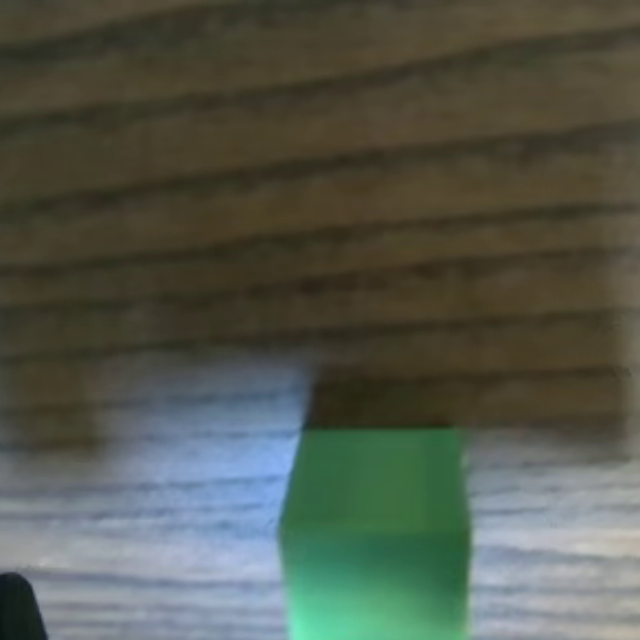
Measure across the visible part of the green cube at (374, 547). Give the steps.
Actual span ≈ 2.6 cm
Opposite edges: (281, 547), (470, 547)
Span in the image = 470 - 281 = 189 px
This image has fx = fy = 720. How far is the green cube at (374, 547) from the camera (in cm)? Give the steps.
Depth = focal length · actual span / span in the image = 720 · 2.6 / 189 = 9.9 cm
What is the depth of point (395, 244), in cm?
11.1
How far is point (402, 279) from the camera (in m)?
0.113
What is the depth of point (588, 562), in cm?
13.8
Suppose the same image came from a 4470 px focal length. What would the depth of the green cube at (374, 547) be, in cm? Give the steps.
Depth = focal length · actual span / span in the image = 4470 · 2.6 / 189 = 61.5 cm
